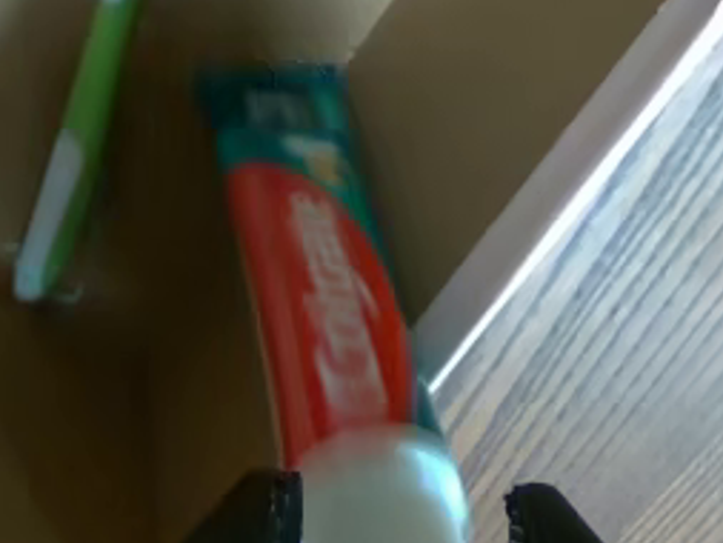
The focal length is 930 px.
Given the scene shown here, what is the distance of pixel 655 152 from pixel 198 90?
0.412 feet

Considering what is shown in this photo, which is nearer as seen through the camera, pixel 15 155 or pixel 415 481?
pixel 415 481

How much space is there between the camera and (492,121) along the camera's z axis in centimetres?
15.1

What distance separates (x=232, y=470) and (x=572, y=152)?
0.086 m

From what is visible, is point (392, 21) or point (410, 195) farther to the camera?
point (392, 21)

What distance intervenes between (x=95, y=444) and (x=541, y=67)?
121 millimetres

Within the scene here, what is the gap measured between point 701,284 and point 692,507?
9.5cm

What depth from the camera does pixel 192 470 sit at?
18.8 cm

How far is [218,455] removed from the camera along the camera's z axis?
7.17 inches

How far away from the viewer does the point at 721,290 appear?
28.3 centimetres

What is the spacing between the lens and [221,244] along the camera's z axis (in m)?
0.232

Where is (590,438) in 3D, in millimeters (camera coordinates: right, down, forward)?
(74, 53, 302)

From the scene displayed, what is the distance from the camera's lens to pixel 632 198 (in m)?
0.258

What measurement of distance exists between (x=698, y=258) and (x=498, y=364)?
6.8cm

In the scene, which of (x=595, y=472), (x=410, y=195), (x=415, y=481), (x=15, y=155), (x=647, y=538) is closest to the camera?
(x=415, y=481)

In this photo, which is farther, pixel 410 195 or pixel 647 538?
pixel 647 538

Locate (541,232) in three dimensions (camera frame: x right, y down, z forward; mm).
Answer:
(26, -6, 131)

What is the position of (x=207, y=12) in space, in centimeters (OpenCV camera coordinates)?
(-3.4, -5.8, 20.4)

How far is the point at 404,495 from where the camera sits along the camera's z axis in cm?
11.1

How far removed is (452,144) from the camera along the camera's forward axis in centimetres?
15.8

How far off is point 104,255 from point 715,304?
0.598 ft

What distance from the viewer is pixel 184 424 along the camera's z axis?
7.97 inches

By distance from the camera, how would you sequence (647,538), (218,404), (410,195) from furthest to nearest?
(647,538)
(218,404)
(410,195)
